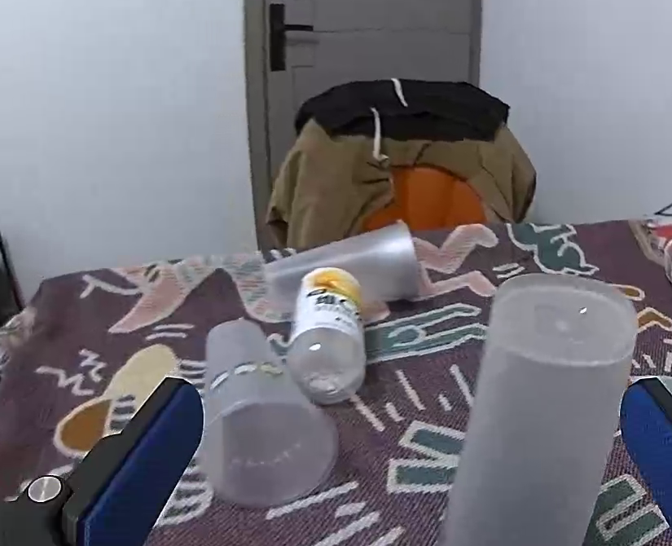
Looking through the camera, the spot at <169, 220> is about 1805mm away.
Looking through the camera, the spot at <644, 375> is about 387mm away.
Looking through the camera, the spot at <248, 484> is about 296mm away.
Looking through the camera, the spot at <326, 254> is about 511mm away.
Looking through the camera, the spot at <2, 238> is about 1655mm away.
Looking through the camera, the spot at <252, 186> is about 1817mm away.
